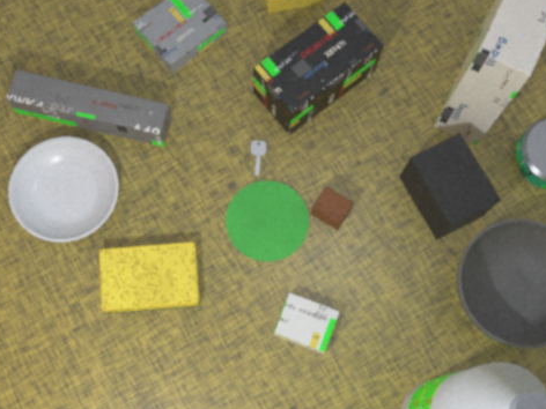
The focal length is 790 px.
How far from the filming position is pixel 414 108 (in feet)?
3.263

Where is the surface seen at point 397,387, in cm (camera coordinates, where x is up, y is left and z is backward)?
(-20.8, -14.1, -89.9)

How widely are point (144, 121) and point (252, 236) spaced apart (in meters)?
0.186

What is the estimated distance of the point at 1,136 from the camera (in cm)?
97.0

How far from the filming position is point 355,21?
0.944 meters

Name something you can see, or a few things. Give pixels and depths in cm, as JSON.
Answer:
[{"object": "box", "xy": [89, 108], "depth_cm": 93.7}]

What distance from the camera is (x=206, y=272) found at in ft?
3.051

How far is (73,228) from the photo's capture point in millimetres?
932

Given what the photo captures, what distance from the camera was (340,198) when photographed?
925 mm

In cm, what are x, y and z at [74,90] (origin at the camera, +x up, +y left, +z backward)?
(13.5, 23.6, -94.3)

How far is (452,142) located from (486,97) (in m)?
0.064

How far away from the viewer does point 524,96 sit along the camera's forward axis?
3.289 ft

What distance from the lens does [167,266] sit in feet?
2.954
